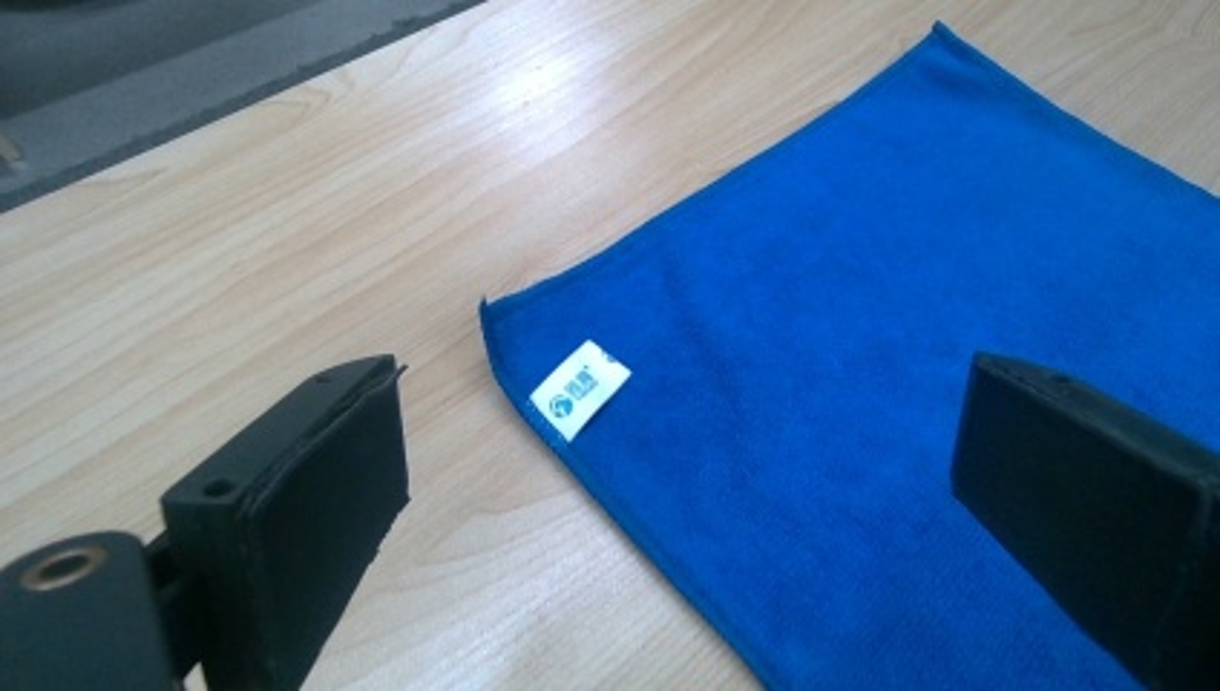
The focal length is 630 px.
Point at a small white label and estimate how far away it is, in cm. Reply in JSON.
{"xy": [571, 395], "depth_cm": 21.9}
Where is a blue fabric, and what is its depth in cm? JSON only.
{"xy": [948, 226], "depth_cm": 26.8}
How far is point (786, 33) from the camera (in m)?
0.345
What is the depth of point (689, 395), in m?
0.221
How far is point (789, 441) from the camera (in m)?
0.213
